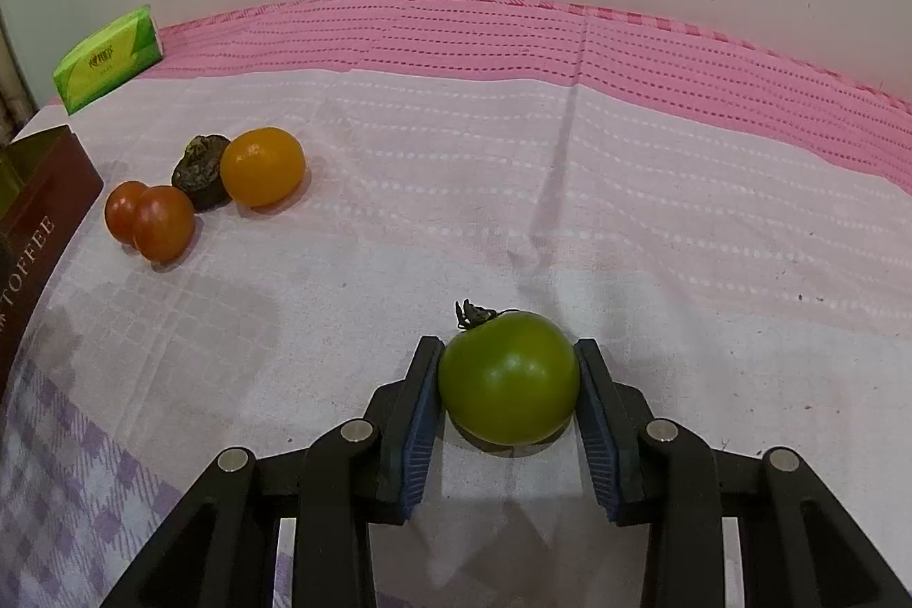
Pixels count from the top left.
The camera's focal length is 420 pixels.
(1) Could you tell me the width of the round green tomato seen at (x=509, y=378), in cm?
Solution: 3.5 centimeters.
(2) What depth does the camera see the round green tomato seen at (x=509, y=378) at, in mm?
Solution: 93 millimeters.
